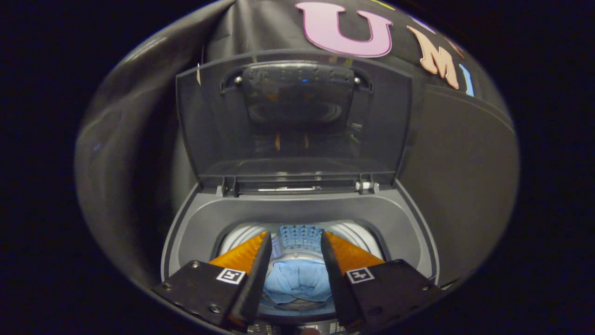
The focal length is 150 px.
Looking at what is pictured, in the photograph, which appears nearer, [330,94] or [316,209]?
[330,94]

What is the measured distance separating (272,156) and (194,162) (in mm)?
130

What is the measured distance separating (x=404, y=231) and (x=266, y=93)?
0.278 metres

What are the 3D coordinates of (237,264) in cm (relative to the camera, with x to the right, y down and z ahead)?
(-4.4, 7.2, 8.1)

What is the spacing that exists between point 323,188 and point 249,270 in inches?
7.33

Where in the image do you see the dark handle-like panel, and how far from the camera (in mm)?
[297, 90], 144 mm

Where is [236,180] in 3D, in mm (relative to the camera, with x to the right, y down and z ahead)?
(-99, 13, 219)

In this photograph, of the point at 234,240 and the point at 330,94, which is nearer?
the point at 330,94

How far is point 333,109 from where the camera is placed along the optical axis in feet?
0.543

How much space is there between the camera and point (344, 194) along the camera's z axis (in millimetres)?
236

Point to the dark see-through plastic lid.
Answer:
(293,130)

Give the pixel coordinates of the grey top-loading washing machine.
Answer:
[205, 224]

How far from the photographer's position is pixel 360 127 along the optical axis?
18.8 cm

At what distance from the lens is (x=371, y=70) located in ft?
0.446

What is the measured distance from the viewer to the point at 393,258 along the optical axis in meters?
0.169

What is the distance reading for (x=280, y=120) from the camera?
0.176 m

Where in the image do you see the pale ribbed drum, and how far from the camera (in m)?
[353, 231], 0.240 m

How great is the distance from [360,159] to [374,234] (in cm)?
15.4

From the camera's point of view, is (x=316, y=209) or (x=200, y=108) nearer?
(x=200, y=108)

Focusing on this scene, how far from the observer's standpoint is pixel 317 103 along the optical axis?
0.159 metres

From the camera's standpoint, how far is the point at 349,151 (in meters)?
0.210
